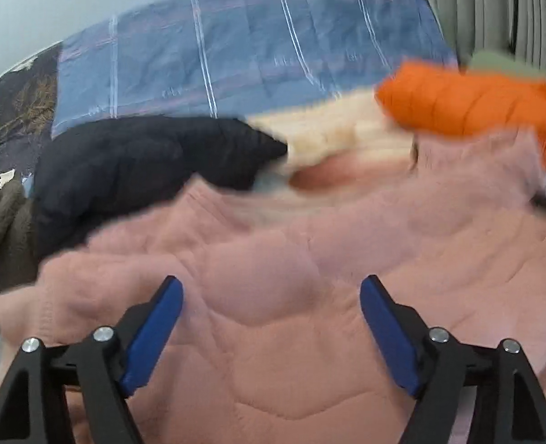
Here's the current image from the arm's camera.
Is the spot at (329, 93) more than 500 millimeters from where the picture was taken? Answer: yes
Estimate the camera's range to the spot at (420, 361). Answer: ~65 millimeters
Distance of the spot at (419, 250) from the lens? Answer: ~145 millimeters
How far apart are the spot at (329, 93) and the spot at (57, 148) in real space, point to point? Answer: ~729 millimeters
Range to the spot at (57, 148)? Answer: ~180 millimeters
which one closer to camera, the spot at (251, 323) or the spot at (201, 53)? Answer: the spot at (251, 323)
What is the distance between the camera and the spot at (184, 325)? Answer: ~119 millimeters
